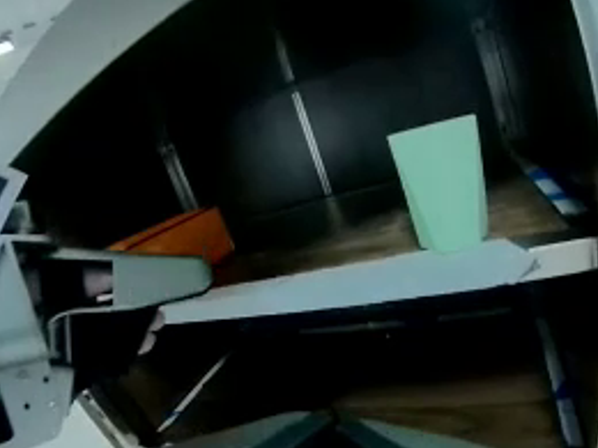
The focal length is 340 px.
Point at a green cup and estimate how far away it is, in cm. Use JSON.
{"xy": [438, 159], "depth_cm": 22.7}
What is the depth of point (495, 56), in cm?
49.9
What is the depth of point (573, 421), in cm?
36.8
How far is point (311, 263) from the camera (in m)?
0.329
